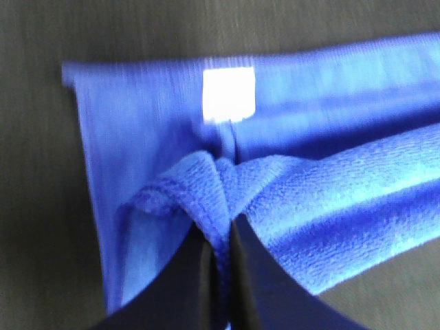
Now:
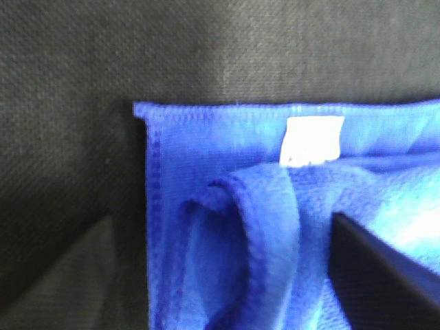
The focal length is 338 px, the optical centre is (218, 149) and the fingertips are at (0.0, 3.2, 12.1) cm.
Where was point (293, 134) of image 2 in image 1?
[210, 88]
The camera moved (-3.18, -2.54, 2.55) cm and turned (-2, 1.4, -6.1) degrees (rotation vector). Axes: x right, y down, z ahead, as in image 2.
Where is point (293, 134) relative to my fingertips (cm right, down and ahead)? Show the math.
In image 1: (210, 88)
Lens distortion: small
Without the rotation = (210, 88) rotated by (2, -1.4, 6.1) degrees = (209, 75)
Disparity in x = 209 - 293 = -84 px
Pixels from centre = 209 - 218 = -9 px
Depth = (focal length × move right - pixels from centre × move ahead) / disparity = (338 × (-3.18) - (-9) × 2.55) / (-84) = (-1074.84 - (-22.95)) / (-84) = -1051.89 / (-84) = 12.5 cm
Right of the camera = (x - centre x) × depth / focal length = (293 - 218) × 12.5 / 338 = 2.8 cm
Down from the camera = (y - centre y) × depth / focal length = (134 - 149) × 12.5 / 338 = -0.6 cm
From the fingertips = (right, down, depth) - fingertips = (2.8, -0.6, 12.5) - (0.0, 3.2, 12.1) = (2.8, -3.8, 0.4) cm
Would closing now pinch that exact spot? no
